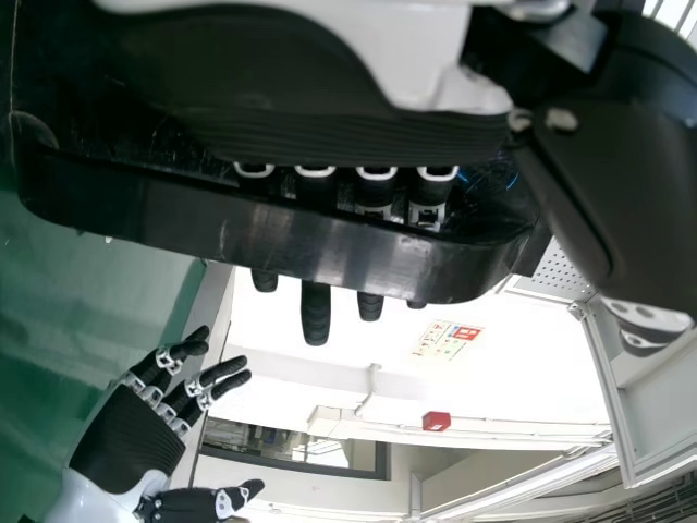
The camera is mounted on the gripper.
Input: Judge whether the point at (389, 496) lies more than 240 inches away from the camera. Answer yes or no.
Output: no
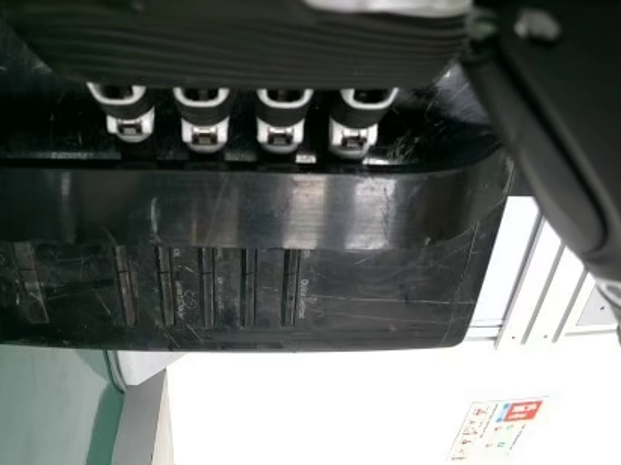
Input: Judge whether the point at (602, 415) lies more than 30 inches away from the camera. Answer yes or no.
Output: yes
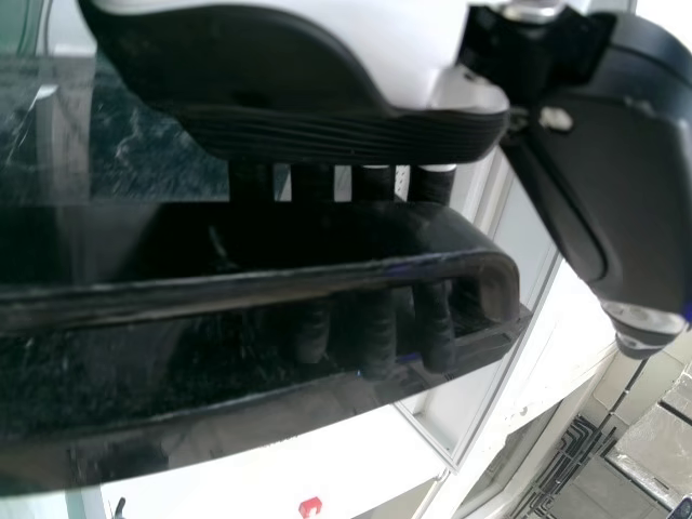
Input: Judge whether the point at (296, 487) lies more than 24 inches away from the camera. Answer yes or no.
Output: yes
